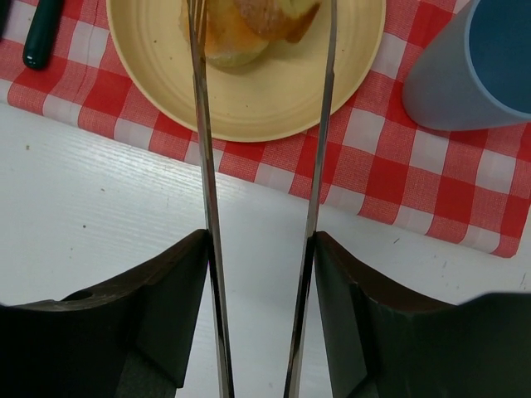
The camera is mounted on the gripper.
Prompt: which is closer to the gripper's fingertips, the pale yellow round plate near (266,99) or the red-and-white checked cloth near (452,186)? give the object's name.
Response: The pale yellow round plate.

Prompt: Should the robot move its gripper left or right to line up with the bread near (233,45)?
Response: Left.

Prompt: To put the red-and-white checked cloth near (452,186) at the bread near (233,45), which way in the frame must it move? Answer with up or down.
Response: Up.

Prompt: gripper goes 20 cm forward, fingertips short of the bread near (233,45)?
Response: No.

